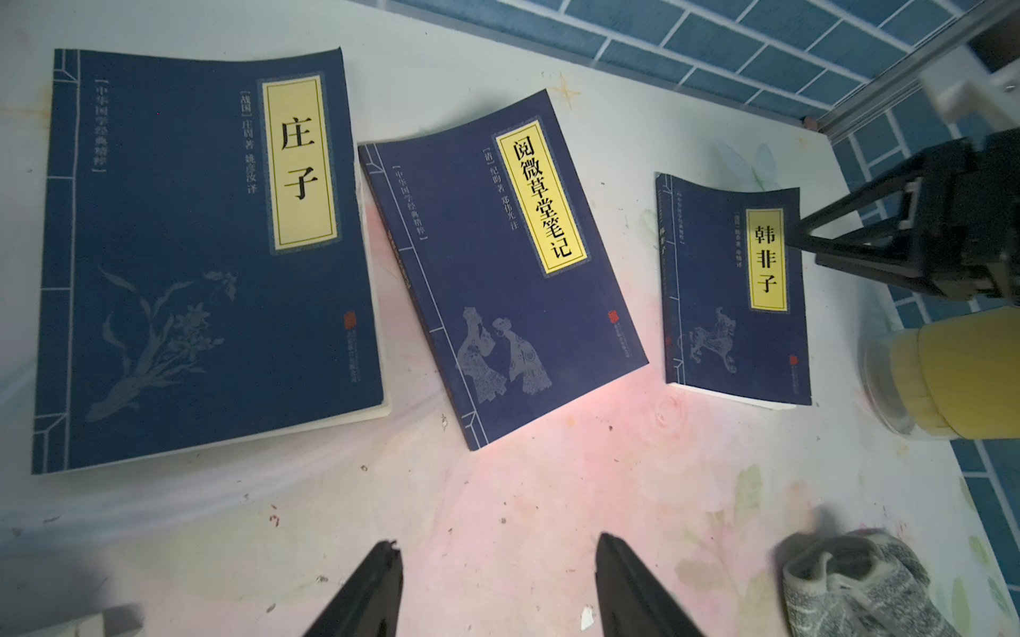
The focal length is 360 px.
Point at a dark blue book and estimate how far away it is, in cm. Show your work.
Pixel: (734, 324)
Edges: (728, 191), (739, 399)
Size in the image = sqrt((739 - 728)**2 + (399 - 191)**2) = 208 px
Real size ~ 17.7 cm
Depth = focal length * real size / size in the image = 360 * 17.7 / 208 = 30.6 cm
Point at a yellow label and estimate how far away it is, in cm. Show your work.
Pixel: (526, 155)
Edges: (516, 129), (567, 266)
Size in the image = sqrt((567 - 516)**2 + (266 - 129)**2) = 146 px
Real size ~ 9.0 cm
Depth = focal length * real size / size in the image = 360 * 9.0 / 146 = 22.2 cm
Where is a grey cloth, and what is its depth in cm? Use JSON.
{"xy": [855, 582], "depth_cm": 25.6}
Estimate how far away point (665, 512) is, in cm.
24.2
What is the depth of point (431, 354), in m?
0.208
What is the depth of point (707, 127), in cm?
37.7
